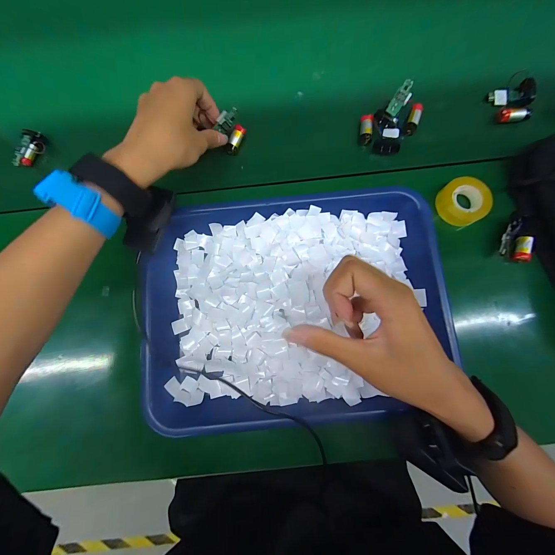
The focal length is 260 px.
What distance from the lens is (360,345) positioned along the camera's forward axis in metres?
0.19

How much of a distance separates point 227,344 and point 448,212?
31.9cm

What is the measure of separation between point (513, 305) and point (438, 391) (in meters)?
0.23

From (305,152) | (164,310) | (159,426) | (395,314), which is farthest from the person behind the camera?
(305,152)

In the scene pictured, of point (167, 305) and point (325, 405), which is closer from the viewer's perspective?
point (325, 405)

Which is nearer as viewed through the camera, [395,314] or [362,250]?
[395,314]

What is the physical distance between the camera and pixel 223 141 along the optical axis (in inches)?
12.78

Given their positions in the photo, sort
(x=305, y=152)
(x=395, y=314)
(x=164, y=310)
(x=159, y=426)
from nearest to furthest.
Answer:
1. (x=395, y=314)
2. (x=159, y=426)
3. (x=164, y=310)
4. (x=305, y=152)

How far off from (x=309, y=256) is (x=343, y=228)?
57 mm

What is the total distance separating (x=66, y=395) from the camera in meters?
0.31

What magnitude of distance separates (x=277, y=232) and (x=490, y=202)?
26.1 cm

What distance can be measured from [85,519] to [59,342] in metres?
1.13

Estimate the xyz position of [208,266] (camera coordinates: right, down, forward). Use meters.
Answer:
(-0.085, -0.014, 0.322)

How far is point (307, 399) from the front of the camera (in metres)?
0.28

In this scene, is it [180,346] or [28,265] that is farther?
[180,346]

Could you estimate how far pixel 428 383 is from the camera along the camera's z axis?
0.18 m

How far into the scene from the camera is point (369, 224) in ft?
1.06

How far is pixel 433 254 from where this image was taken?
294 millimetres

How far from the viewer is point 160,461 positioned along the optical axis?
11.91 inches

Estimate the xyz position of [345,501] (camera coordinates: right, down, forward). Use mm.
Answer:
(82, 270, 313)

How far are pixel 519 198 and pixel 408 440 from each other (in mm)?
329

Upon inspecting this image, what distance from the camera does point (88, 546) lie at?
0.95 metres

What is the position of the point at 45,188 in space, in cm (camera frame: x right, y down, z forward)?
(-17.6, -6.7, 19.7)
